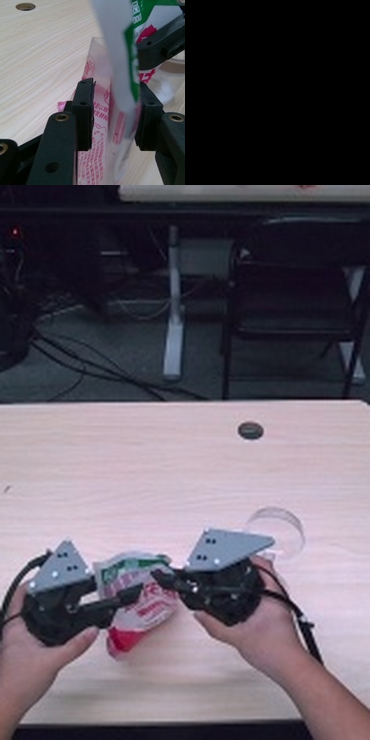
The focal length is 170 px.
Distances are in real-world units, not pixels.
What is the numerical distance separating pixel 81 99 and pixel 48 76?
0.718 feet

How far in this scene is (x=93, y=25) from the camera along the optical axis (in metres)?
0.42

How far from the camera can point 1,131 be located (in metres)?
0.22

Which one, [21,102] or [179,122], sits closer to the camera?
[179,122]

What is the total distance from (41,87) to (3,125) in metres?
0.08

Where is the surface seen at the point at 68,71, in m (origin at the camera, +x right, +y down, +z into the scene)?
(-0.042, -0.038, 0.302)

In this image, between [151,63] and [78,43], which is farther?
[78,43]

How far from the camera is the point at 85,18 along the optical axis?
43.5 centimetres

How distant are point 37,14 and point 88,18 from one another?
0.429 feet

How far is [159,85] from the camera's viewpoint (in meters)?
0.23

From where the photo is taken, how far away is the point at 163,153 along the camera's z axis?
0.07m

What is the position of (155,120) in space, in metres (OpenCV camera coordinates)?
(0.031, 0.014, 0.081)

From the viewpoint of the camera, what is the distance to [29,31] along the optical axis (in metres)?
0.37

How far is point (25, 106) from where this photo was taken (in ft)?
0.81

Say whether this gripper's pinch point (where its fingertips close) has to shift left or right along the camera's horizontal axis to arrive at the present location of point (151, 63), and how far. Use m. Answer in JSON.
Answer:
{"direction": "right", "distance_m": 0.025}

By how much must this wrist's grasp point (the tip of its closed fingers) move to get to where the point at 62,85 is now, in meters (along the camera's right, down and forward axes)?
(-0.064, -0.020, 0.165)

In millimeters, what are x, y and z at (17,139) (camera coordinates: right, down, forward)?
(-94, 60, 213)

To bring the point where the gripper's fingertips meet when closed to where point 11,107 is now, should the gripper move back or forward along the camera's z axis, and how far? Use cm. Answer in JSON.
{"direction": "forward", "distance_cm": 13.0}

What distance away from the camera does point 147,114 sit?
0.265 ft

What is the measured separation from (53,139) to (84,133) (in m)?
0.02

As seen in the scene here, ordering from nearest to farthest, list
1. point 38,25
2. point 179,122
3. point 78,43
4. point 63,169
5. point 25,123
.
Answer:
point 63,169
point 179,122
point 25,123
point 78,43
point 38,25

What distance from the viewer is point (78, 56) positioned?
1.090ft

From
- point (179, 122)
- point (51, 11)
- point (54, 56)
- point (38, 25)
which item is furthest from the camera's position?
point (51, 11)

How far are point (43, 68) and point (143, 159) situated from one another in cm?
21.7

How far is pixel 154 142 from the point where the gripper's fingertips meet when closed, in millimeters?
38

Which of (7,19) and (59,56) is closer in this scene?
(59,56)
